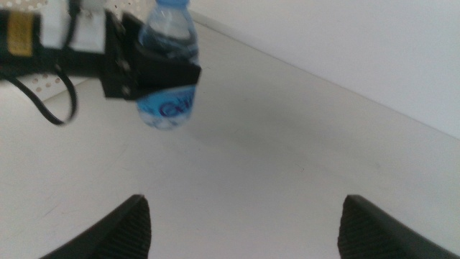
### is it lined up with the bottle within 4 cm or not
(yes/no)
No

